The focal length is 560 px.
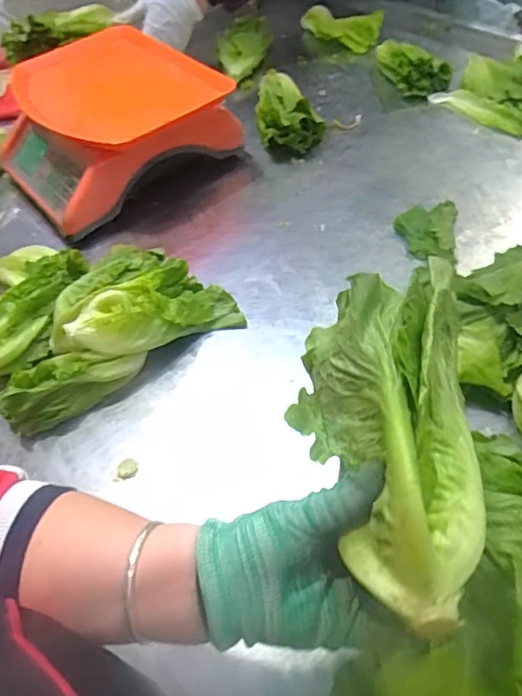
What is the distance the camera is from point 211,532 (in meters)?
0.309

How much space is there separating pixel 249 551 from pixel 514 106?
0.828 meters

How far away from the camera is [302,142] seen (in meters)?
0.829

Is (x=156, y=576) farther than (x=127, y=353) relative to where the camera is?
No

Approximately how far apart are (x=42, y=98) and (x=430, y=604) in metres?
0.867

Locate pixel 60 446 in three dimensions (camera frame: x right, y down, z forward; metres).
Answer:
(-0.200, 0.099, 0.566)

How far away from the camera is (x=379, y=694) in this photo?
0.394 metres

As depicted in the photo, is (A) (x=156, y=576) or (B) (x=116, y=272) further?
(B) (x=116, y=272)

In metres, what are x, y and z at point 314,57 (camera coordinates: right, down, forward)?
(0.101, -0.548, 1.051)

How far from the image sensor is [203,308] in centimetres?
63.8

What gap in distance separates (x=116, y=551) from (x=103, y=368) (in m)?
0.291

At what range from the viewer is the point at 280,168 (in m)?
0.834

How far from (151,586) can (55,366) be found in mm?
318

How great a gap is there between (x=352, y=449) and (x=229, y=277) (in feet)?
1.360

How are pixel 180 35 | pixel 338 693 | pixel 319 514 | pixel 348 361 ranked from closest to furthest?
pixel 319 514 → pixel 348 361 → pixel 338 693 → pixel 180 35

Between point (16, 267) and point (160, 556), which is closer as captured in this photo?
point (160, 556)

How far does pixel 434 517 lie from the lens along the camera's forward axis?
0.277 m

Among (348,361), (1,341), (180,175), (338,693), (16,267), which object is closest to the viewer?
(348,361)

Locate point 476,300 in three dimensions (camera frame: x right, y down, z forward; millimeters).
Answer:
(213, -47, 546)

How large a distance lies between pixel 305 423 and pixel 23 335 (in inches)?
15.63

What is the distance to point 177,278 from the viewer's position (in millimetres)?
649

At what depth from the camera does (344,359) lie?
0.328 m

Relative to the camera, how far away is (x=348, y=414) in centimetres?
32.4
